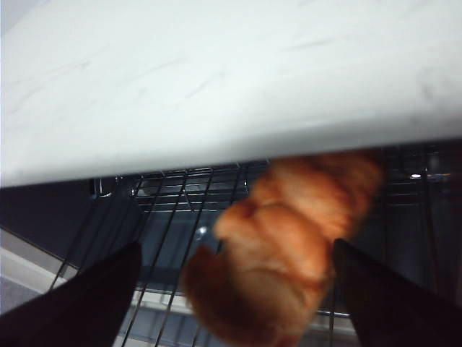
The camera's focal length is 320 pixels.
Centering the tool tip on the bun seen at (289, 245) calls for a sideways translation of 2.0 cm right.
